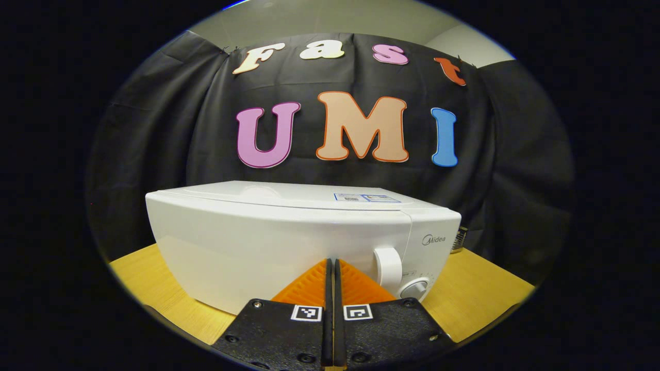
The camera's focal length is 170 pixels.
* **distance to the spot at (252, 290) minus distance to the spot at (261, 301):** 7.7 centimeters
* **distance to the spot at (333, 180) minus distance to the spot at (327, 215):** 44.7 centimeters
* **distance to the spot at (259, 113) minus distance to the spot at (252, 246):** 44.7 centimeters
* **the spot at (294, 90) camera range:** 55.6 centimeters
